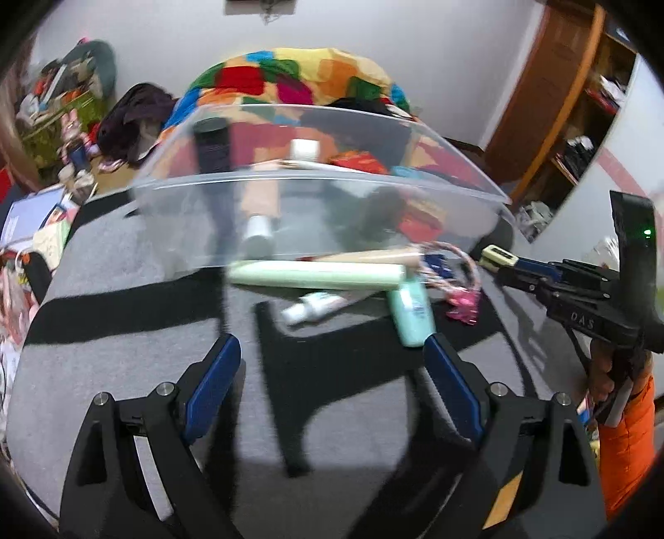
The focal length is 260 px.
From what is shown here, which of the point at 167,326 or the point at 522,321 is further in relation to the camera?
the point at 522,321

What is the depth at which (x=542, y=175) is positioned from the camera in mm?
1006

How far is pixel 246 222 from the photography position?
0.457ft

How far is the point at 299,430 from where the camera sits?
4.25 inches

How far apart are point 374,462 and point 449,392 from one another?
0.193 ft

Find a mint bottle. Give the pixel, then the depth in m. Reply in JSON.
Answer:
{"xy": [411, 311], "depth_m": 0.150}

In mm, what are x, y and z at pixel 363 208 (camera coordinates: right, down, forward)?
(19, -36, 149)

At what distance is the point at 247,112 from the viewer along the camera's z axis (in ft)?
0.70

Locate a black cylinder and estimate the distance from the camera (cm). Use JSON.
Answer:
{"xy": [212, 145], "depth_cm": 11.8}

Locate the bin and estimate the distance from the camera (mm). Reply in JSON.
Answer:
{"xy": [316, 187], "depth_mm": 131}

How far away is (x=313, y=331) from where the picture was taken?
14.8 centimetres

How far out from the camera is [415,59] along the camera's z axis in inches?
50.93

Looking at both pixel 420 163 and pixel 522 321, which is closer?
pixel 522 321

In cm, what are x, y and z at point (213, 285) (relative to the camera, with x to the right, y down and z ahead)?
(-7.9, 1.1, 15.5)

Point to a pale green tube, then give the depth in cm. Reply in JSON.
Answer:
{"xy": [316, 276], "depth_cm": 14.6}

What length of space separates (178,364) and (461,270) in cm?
22.7

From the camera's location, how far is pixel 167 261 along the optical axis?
0.14 m

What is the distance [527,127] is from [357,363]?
2.35m

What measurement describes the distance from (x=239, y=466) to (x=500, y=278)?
243 mm

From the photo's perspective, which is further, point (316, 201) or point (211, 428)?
point (316, 201)

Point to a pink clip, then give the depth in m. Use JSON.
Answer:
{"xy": [463, 305], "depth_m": 0.167}

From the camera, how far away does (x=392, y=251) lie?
15.8 cm

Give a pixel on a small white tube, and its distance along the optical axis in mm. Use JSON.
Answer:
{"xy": [311, 309], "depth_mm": 144}
